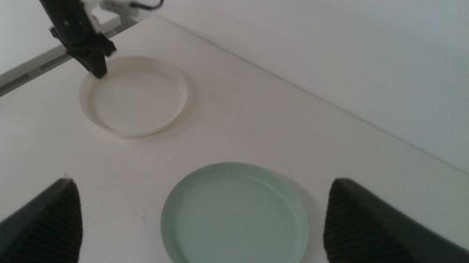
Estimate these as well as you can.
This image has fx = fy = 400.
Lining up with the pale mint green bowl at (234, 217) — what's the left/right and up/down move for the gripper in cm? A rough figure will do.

right: 6 and down: 26

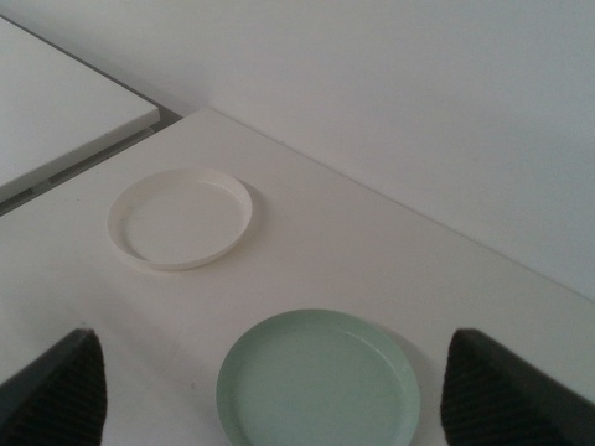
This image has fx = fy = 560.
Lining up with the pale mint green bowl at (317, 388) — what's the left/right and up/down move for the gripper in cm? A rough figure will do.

right: 6 and down: 26

